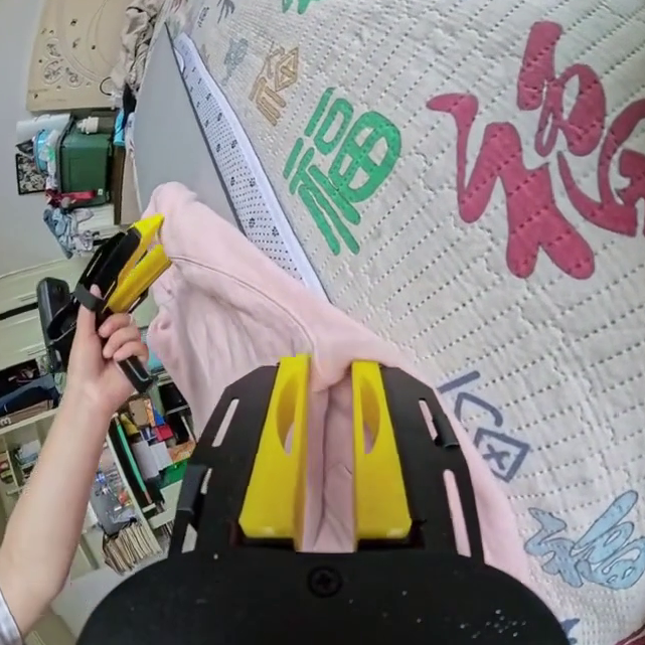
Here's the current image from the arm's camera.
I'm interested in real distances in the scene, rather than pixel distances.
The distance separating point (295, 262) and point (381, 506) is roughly 24.1cm.
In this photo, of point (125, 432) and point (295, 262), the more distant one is point (125, 432).
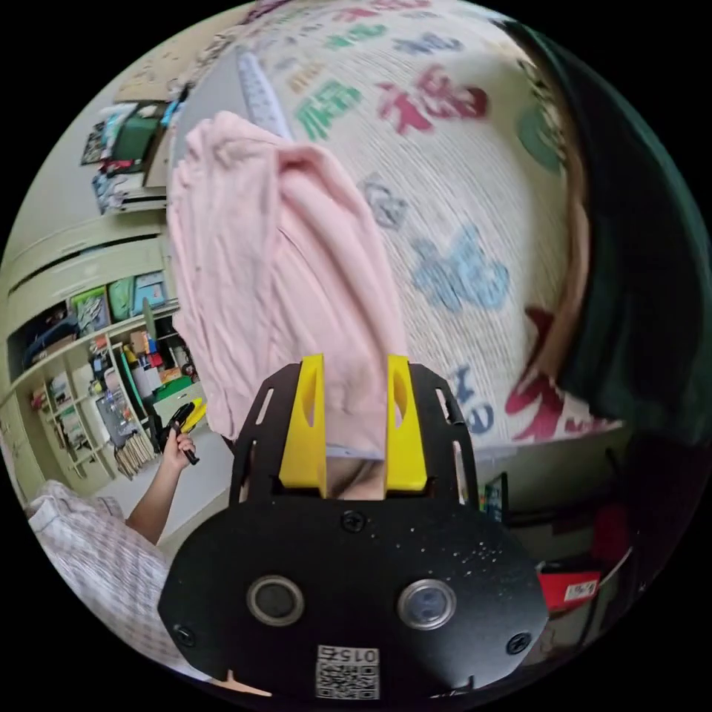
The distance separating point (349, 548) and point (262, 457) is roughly 4.3cm.
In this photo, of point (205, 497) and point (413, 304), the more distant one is point (205, 497).
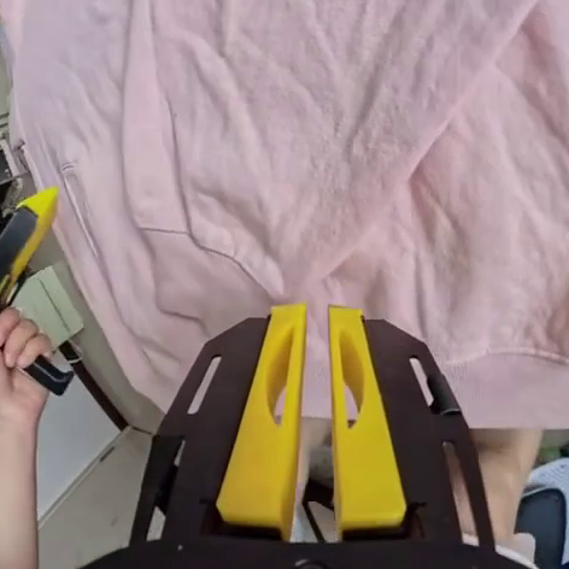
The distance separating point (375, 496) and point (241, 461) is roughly 3.0cm.
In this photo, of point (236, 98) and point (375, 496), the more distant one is point (236, 98).
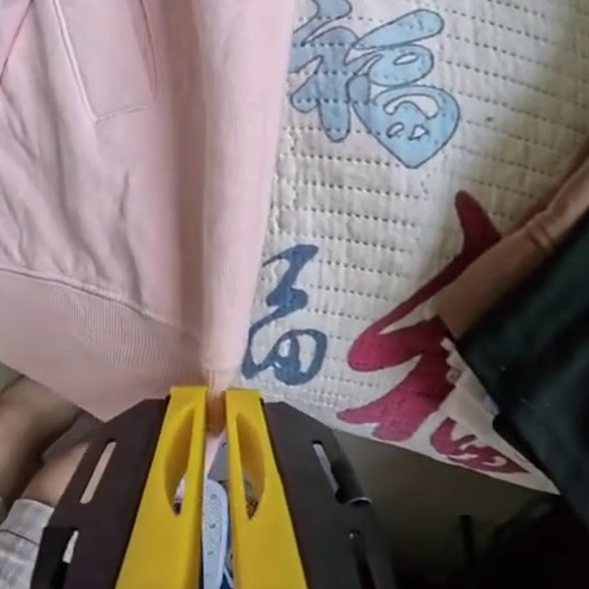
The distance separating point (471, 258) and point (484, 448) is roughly 16.4cm.
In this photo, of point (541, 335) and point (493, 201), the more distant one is point (493, 201).
